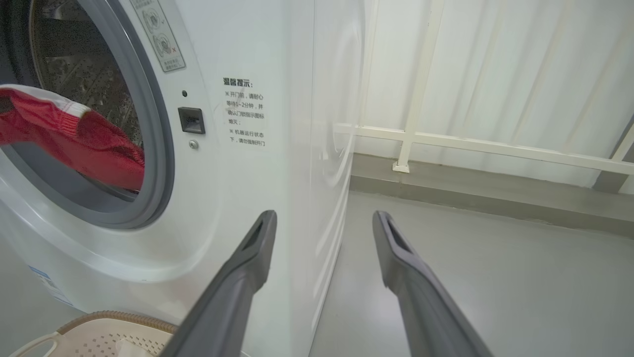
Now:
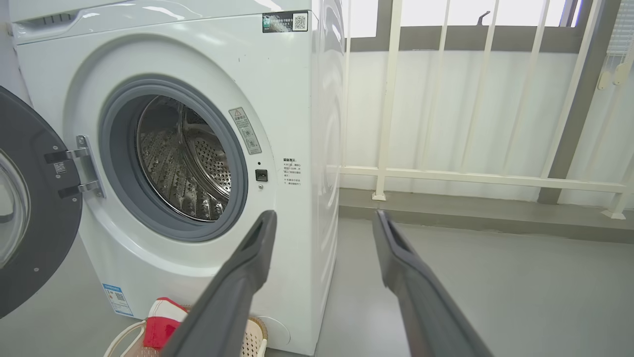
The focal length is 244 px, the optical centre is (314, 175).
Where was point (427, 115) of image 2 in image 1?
[478, 63]
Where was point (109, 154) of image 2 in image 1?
out of view
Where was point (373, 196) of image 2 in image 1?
[394, 166]
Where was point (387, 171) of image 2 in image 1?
[416, 136]
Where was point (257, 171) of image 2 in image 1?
[184, 112]
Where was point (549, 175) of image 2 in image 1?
[623, 158]
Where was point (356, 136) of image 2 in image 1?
[379, 87]
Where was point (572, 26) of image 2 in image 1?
out of view
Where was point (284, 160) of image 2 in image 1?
[226, 84]
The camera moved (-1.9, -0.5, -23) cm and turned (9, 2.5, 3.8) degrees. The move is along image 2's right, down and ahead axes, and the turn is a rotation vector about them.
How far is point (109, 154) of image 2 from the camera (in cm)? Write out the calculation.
Match in image 1: out of view, so can't triangulate
Estimated depth ≈ 49.2 cm
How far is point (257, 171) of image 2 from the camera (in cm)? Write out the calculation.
Match in image 1: (184, 112)
Lens distortion: small
Without the rotation = (184, 112) rotated by (-9, -2.5, -3.8) degrees = (171, 160)
Shift in x = 171 - 257 = -86 px
Pixels from centre = 171 - 314 = -143 px
Depth = (focal length * move right - pixels from centre * move ahead) / shift = (244 * (-1.9) - (-143) * (-23)) / (-86) = (-463.6 - 3289) / (-86) = -3752.6 / (-86) = 43.6 cm
